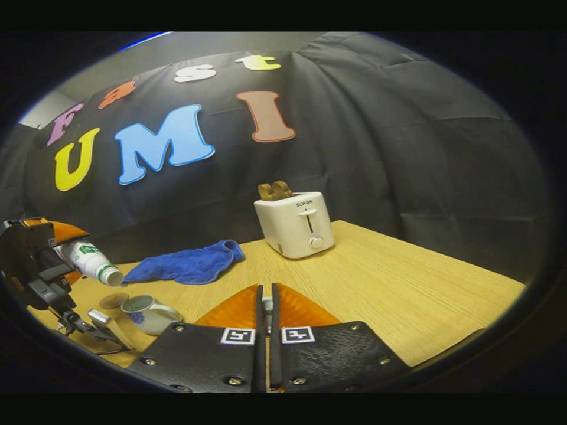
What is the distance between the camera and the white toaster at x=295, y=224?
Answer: 38.8 cm.
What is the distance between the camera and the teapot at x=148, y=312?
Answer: 17.0 cm.
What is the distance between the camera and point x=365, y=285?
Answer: 25.2 cm.
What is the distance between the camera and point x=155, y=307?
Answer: 18.0 cm.
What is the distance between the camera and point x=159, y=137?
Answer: 51.1 cm.
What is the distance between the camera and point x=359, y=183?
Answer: 61.3 cm.
